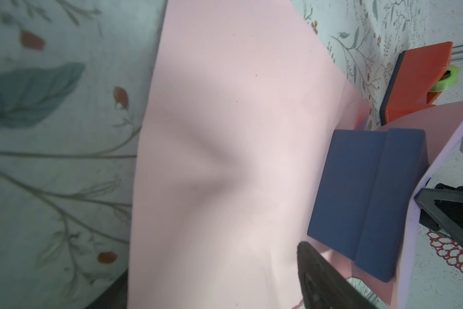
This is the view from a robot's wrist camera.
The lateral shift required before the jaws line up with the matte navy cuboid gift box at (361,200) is 0.131m right.
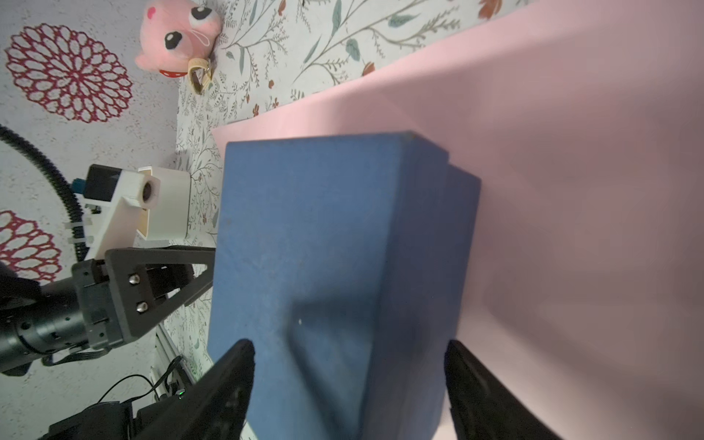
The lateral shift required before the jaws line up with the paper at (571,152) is 0.091m right.
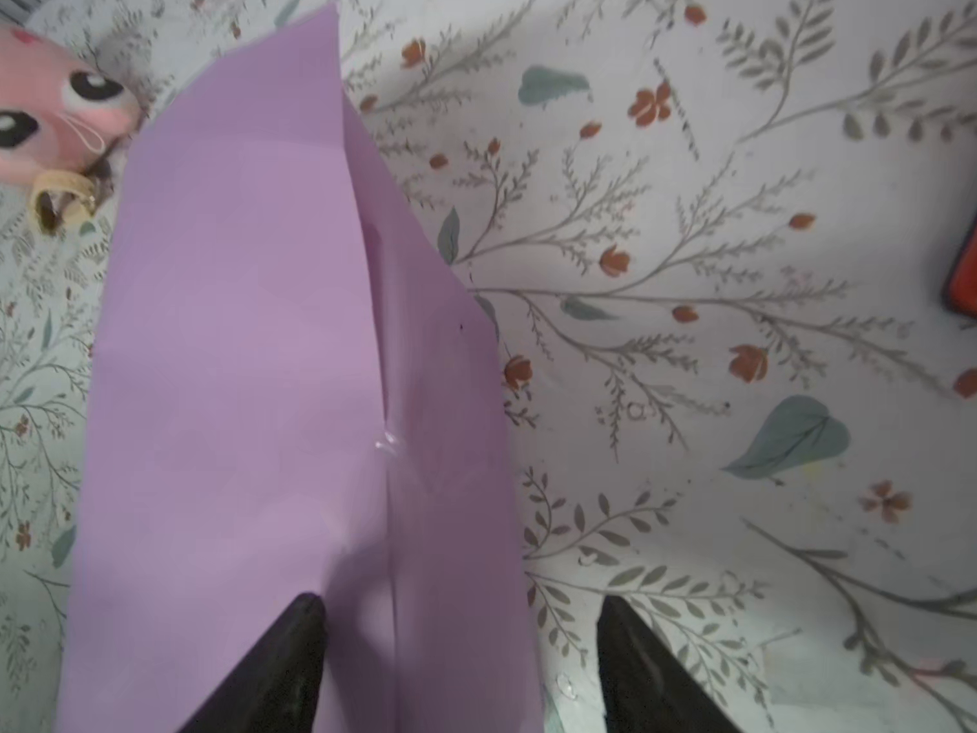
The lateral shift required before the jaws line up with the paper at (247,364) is 0.055m left.
